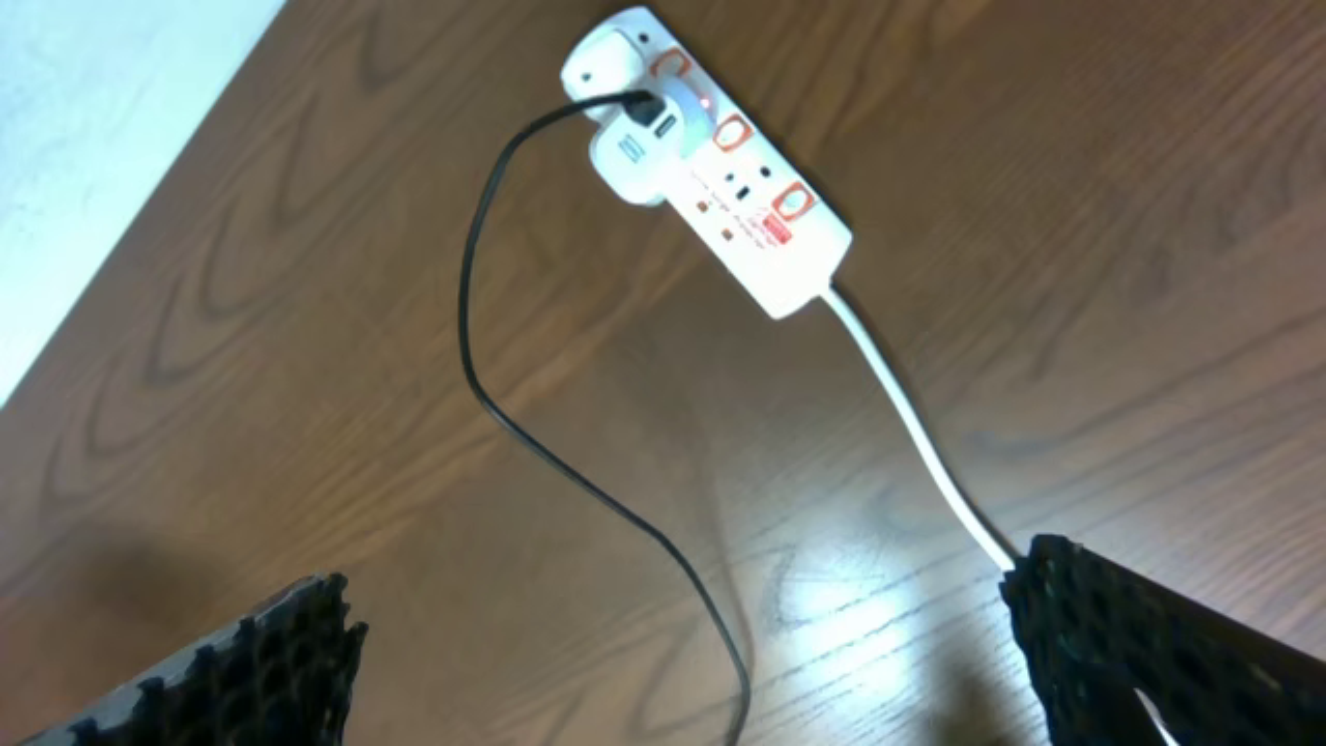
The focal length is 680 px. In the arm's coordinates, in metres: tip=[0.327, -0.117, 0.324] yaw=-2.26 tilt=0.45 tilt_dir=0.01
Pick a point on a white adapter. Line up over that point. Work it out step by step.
White adapter: at (684, 152)
Spot straight below the gripper: (820, 381)
Error right in the image ≈ -0.073 m
Error up in the image ≈ 0.129 m
Image right, in the arm's axes = (cos(yaw), sin(yaw)) = (cos(-2.26), sin(-2.26)) = (-0.636, -0.772)
Image up, in the arm's axes = (-sin(yaw), cos(yaw)) = (0.772, -0.636)
Move = error right * image right + error up * image up = -0.073 * (-0.636, -0.772) + 0.129 * (0.772, -0.636) = (0.146, -0.026) m
New position = tip + move = (0.327, -0.117) + (0.146, -0.026) = (0.473, -0.143) m
Length of the move = sqrt(0.146^2 + (-0.026)^2) = 0.148 m
Lined up before the move (within 0.02 m)? 0.148 >= 0.02, so no
